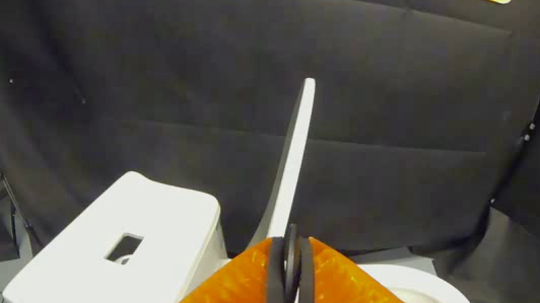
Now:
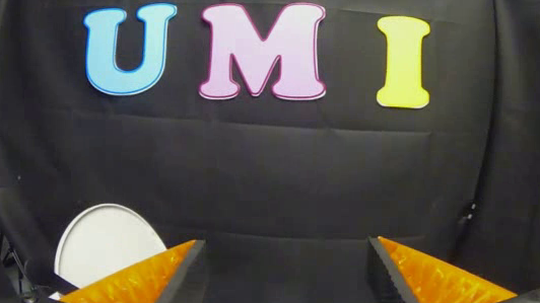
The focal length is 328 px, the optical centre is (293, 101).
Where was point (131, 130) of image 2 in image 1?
[158, 4]
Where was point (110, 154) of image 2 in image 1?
[127, 36]
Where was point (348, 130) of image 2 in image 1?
[428, 13]
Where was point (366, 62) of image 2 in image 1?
out of view
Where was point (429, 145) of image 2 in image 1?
[508, 47]
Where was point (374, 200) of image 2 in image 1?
[442, 102]
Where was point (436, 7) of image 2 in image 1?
out of view
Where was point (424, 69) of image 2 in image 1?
out of view
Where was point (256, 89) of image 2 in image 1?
out of view
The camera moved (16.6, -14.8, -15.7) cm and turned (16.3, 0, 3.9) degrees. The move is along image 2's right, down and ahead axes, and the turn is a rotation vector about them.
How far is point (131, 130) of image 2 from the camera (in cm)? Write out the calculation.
In image 1: (158, 4)
Lens distortion: too large to triangulate
Depth by eye ≈ 97.7 cm
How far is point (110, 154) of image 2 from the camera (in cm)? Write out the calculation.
In image 1: (127, 36)
Lens distortion: too large to triangulate
Depth by eye ≈ 97.6 cm
